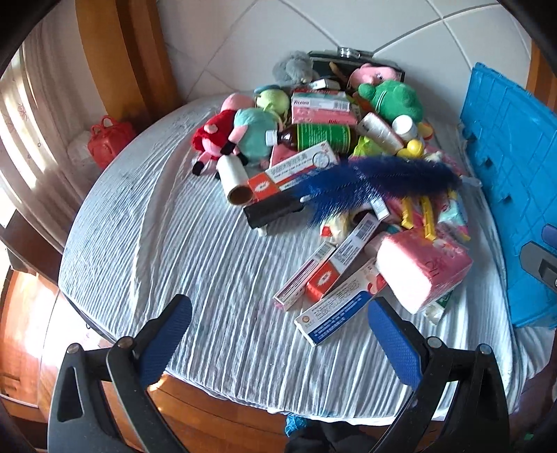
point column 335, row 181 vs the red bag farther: red bag
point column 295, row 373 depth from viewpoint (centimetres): 18.9
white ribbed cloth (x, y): column 167, row 244
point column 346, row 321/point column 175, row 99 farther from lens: point column 175, row 99
